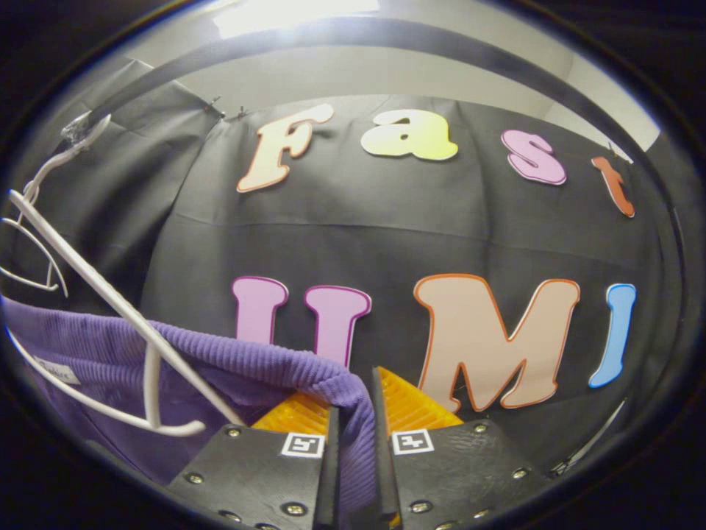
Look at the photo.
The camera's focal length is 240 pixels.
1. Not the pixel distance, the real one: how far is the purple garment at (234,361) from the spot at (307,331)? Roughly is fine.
327 mm
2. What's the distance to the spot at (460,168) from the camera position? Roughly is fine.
459 mm
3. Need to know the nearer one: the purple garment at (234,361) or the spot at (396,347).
the purple garment at (234,361)
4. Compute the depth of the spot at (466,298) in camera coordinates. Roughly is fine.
358 mm
